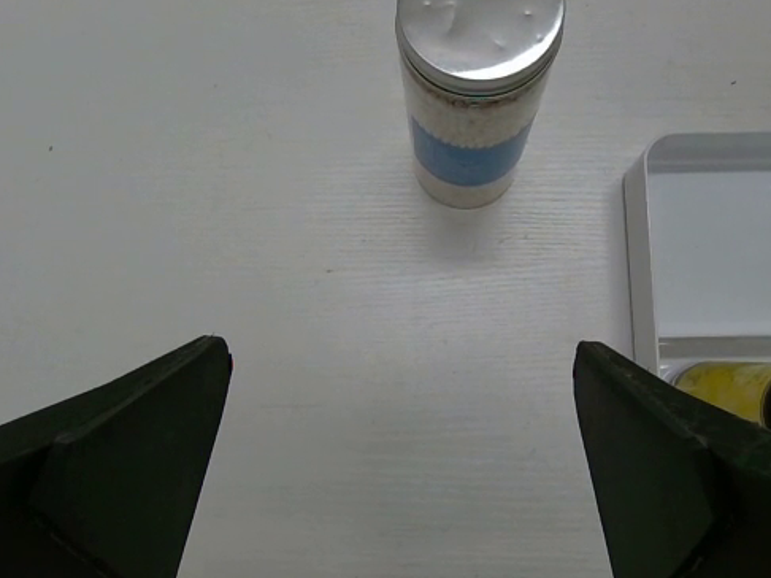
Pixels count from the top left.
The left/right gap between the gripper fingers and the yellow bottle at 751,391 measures 5 in to the right.
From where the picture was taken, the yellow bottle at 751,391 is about 9 in away.
